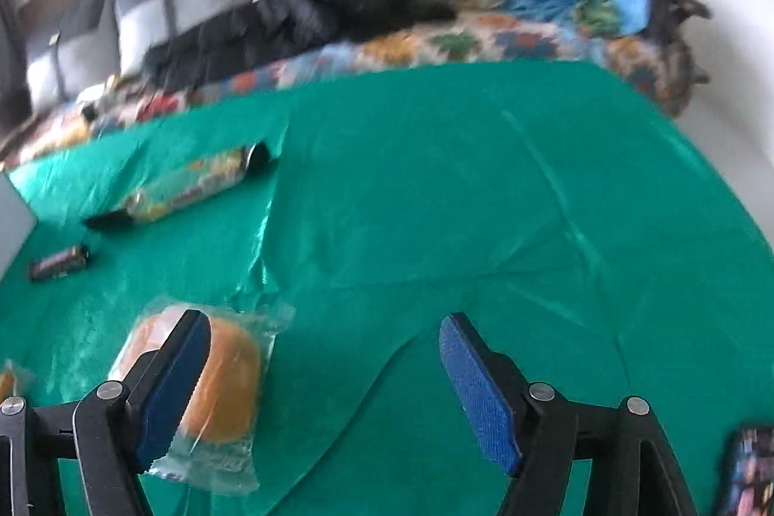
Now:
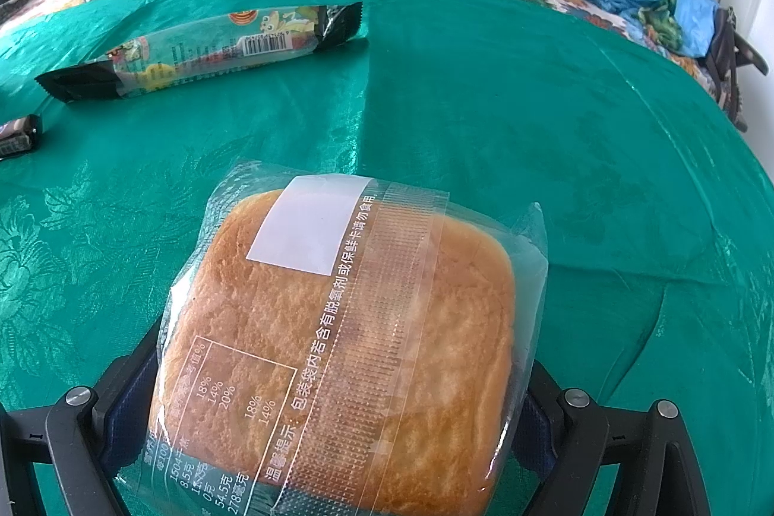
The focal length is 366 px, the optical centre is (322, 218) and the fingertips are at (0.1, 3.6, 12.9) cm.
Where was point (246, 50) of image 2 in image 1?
[204, 187]
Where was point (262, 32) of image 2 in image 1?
[211, 173]
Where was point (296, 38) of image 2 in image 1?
[232, 173]
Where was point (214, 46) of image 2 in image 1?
[185, 188]
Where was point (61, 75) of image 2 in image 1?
[96, 219]
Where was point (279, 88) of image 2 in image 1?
[225, 209]
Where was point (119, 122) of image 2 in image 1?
[139, 244]
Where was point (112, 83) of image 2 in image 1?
[129, 221]
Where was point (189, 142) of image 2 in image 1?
[179, 252]
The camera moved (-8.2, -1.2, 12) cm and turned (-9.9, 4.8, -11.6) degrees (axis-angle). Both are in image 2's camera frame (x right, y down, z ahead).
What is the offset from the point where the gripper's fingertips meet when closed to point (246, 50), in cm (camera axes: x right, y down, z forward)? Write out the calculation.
Same point in image 1: (204, 187)
Lens distortion: large, but it has little effect on this depth
Corrected for the turn = (204, 187) rotated by (9.9, -4.8, 11.6) degrees = (180, 92)
Shift in x = 180 - 246 = -66 px
Pixels from centre = 180 - 322 = -142 px
Depth = (focal length · move right - pixels from centre · move ahead) / shift = (366 · (-8.2) - (-142) · 12) / (-66) = (-3001.2 - (-1704)) / (-66) = -1297.2 / (-66) = 19.7 cm
Right of the camera ≈ -4.5 cm
Down from the camera ≈ -9.9 cm
Offset = (right, down, depth) - fingertips = (-4.5, -9.9, 19.7) - (0.1, 3.6, 12.9) = (-4.6, -13.5, 6.8) cm
Would closing now pinch that exact spot? no
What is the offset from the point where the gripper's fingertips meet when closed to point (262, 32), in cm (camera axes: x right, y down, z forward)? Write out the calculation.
Same point in image 1: (211, 173)
Lens distortion: large, but it has little effect on this depth
Corrected for the turn = (211, 173) rotated by (9.9, -4.8, 11.6) degrees = (190, 78)
Shift in x = 190 - 262 = -72 px
Pixels from centre = 190 - 322 = -132 px
Depth = (focal length · move right - pixels from centre · move ahead) / shift = (366 · (-8.2) - (-132) · 12) / (-72) = (-3001.2 - (-1584)) / (-72) = -1417.2 / (-72) = 19.7 cm
Right of the camera ≈ -3.6 cm
Down from the camera ≈ -11.1 cm
Offset = (right, down, depth) - fingertips = (-3.6, -11.1, 19.7) - (0.1, 3.6, 12.9) = (-3.7, -14.7, 6.8) cm
Would closing now pinch that exact spot? no
